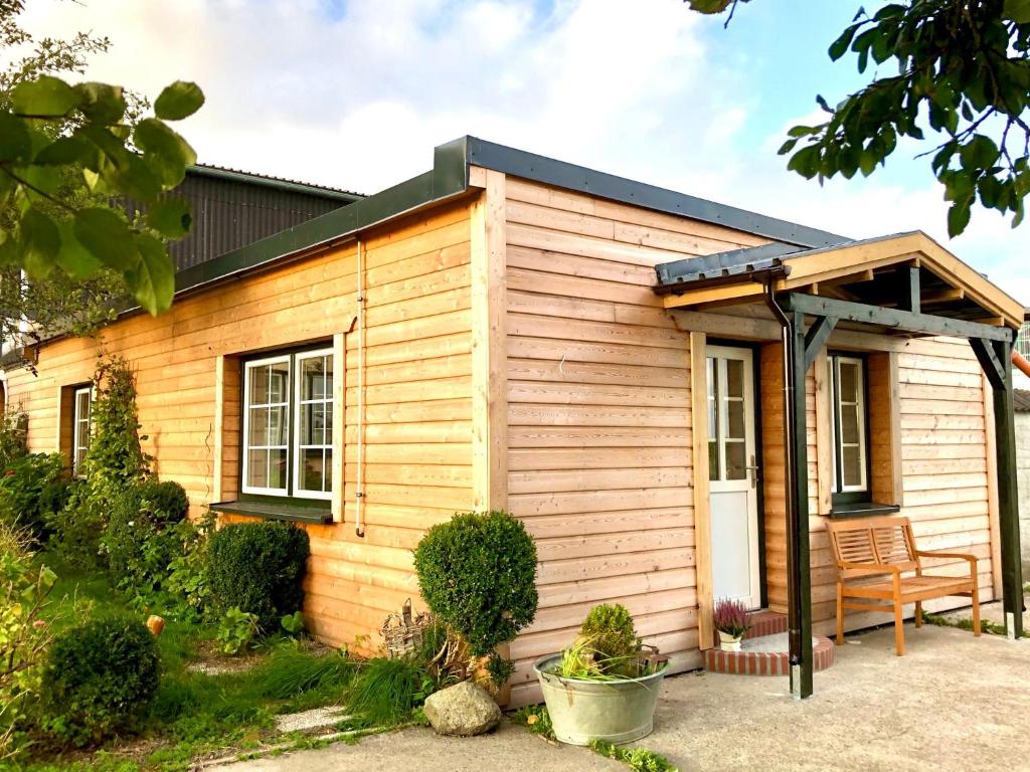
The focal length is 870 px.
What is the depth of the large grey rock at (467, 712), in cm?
450.8
